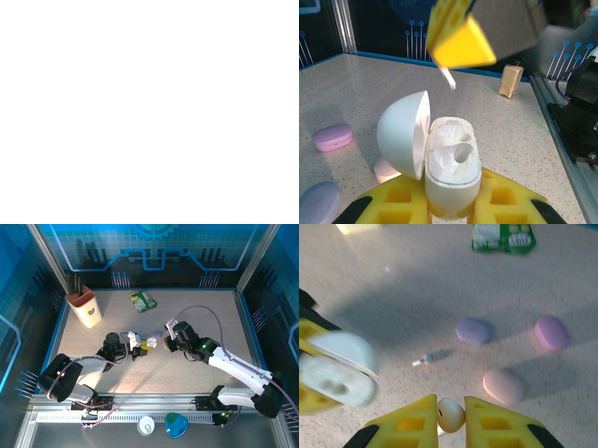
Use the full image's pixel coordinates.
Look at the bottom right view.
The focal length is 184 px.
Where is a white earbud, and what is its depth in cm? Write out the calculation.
Pixel: (451, 416)
Endpoints: (450, 399), (451, 433)
Span in the image = sqrt((451 - 450)^2 + (433 - 399)^2) = 34 px
Actual span ≈ 1.6 cm
Depth = focal length * actual span / span in the image = 184 * 1.6 / 34 = 8.7 cm
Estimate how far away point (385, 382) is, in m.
0.30
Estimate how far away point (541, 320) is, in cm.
30.1
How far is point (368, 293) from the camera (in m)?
0.37
